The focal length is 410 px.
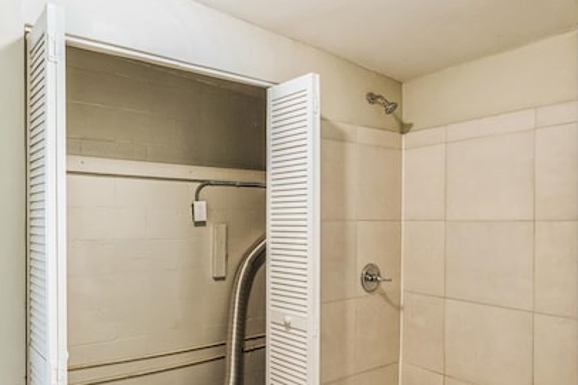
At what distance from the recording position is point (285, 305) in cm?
182

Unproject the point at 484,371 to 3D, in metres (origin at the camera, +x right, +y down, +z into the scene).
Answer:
(0.96, 0.90, 2.10)

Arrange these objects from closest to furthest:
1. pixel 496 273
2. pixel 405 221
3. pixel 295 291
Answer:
pixel 295 291
pixel 496 273
pixel 405 221

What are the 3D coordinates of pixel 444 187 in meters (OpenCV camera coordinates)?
(0.83, -0.01, 2.36)

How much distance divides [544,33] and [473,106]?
1.33 feet

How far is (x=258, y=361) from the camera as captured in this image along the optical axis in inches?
110

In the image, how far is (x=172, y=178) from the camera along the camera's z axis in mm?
2470

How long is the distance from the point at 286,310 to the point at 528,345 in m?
1.14

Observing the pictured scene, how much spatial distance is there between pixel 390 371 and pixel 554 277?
985 millimetres

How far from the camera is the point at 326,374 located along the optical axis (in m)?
2.07

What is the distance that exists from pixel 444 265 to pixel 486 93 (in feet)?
2.95

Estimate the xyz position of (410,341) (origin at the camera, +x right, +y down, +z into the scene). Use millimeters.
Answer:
(694, 869, 2417)

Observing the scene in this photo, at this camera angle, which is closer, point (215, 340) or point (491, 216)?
point (491, 216)

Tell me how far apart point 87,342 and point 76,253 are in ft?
1.63

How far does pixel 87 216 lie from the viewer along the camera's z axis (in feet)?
7.00

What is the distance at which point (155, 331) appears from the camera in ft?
7.65

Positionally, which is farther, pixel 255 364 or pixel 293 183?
pixel 255 364

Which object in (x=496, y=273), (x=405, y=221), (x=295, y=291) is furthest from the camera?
(x=405, y=221)

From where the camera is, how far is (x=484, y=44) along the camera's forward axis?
2.15 metres

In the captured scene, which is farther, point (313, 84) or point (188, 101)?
point (188, 101)

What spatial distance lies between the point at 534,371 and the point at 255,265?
5.01 ft

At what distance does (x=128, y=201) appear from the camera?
229cm

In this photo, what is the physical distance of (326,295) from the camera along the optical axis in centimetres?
210
